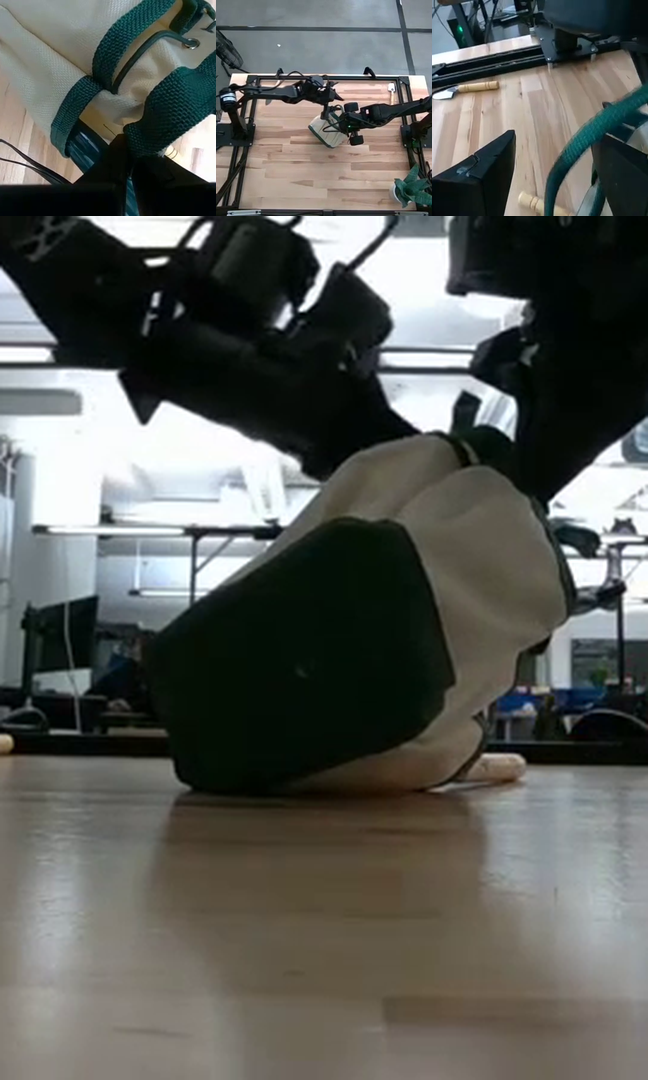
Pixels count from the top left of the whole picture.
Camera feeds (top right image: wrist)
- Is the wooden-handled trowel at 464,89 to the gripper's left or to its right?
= left
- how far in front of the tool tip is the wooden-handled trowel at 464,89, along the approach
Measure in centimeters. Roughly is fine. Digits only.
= 34
